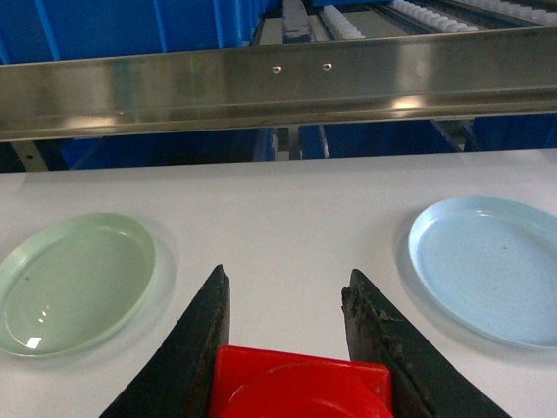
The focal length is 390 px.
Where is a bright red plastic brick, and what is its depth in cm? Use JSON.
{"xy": [302, 388], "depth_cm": 6.5}
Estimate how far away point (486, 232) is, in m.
0.431
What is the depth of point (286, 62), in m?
0.434
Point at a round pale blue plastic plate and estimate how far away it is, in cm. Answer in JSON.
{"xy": [490, 266], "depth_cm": 39.9}
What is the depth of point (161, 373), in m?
0.064
